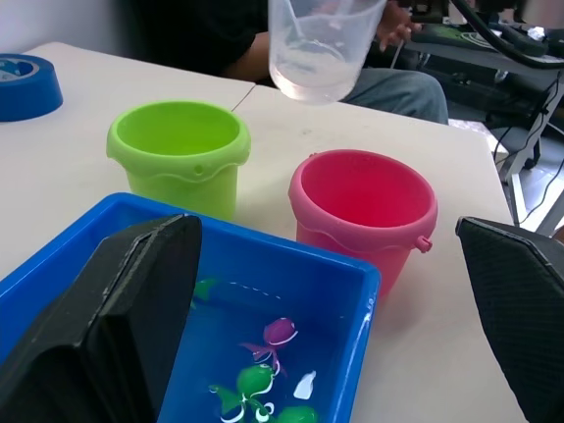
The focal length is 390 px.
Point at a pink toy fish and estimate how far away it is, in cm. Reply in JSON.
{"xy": [280, 333], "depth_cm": 27.8}
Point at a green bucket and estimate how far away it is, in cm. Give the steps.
Location: (190, 169)
Edge pixels: (109, 130), (237, 168)
Size in the image = √((237 − 109)² + (168 − 130)²) = 134 px
Physical size ≈ 10.9 cm
Distance from the camera = focal length × physical size / size in the image = 390 × 10.9 / 134 = 31.7 cm
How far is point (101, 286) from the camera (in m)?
0.06
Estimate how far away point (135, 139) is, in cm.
35.6
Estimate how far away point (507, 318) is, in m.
0.08
